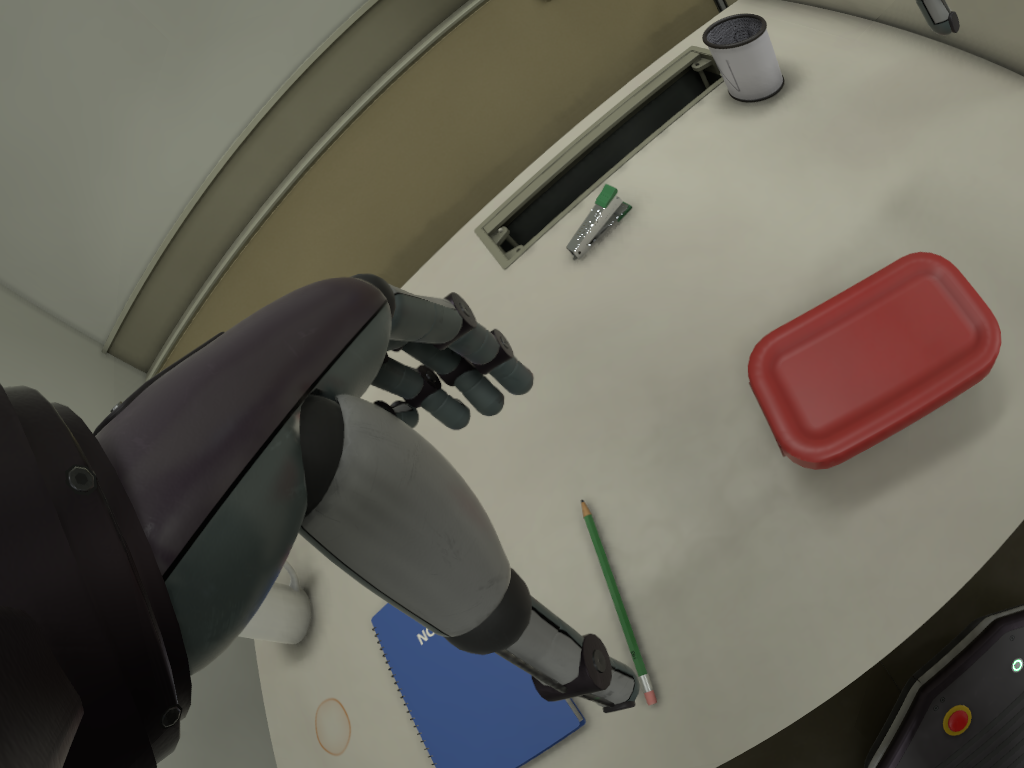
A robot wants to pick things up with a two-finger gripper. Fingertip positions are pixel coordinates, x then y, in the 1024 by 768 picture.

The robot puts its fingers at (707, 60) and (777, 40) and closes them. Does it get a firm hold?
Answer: Yes

